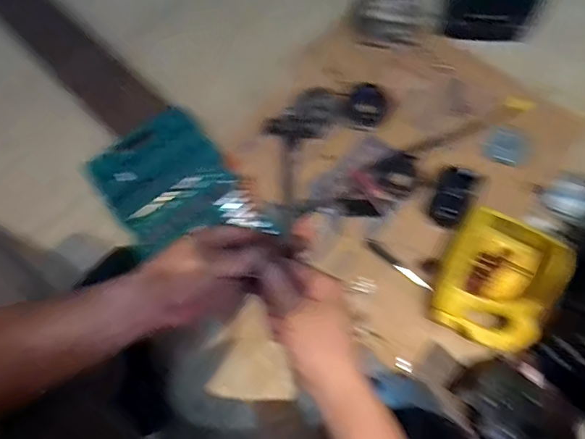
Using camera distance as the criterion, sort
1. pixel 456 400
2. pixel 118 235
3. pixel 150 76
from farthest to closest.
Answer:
1. pixel 150 76
2. pixel 118 235
3. pixel 456 400

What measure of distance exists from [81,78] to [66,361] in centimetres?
88.8

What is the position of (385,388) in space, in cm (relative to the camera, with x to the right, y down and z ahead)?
(16.4, 29.9, 73.2)

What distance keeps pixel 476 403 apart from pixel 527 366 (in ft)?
0.444

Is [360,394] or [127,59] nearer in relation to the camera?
[360,394]

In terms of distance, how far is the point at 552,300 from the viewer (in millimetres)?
713

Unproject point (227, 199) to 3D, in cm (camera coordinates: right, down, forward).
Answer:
(-13.3, -4.1, 84.8)

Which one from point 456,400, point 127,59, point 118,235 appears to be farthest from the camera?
point 127,59

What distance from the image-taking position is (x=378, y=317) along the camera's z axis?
78.2 centimetres

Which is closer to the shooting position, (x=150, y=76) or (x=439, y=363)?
(x=439, y=363)

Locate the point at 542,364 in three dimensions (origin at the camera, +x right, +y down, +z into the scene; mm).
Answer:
(455, 264, 756)

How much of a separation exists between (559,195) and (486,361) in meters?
0.373

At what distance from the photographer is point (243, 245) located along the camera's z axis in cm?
37.5

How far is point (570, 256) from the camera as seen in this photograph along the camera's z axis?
0.707m

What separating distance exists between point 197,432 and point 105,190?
482 mm

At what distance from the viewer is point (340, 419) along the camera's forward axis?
0.319 metres

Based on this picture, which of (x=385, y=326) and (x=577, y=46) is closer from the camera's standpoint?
(x=385, y=326)

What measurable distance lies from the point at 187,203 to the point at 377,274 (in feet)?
1.338

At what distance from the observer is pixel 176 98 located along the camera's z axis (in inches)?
49.17

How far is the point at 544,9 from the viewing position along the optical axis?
3.484 feet

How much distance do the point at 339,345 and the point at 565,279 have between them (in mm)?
563

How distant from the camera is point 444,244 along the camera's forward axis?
80.7 cm

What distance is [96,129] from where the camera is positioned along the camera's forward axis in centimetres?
107.3
